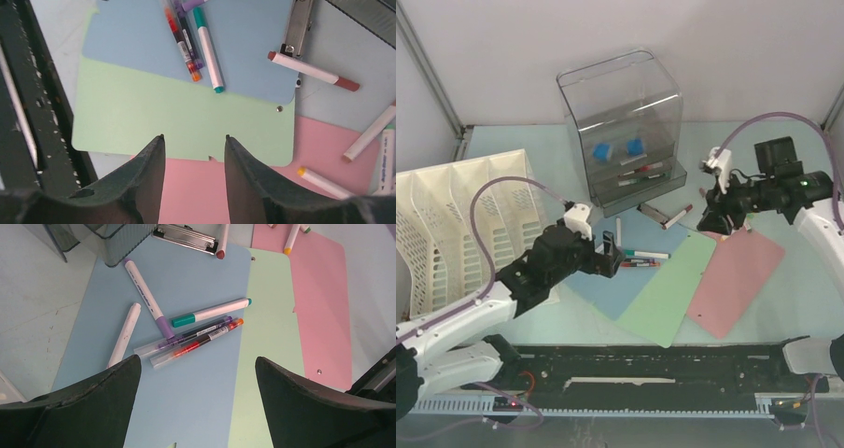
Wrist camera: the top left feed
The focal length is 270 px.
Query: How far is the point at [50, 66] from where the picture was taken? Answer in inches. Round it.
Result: ~16 in
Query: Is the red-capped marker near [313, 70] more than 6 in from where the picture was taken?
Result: Yes
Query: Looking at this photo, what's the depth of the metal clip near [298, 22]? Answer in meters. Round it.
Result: ~0.34 m
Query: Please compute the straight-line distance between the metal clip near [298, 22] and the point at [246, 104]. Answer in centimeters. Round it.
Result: ~13 cm
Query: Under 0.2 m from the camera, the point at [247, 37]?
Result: No
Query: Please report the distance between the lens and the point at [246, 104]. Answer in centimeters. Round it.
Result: ~35 cm
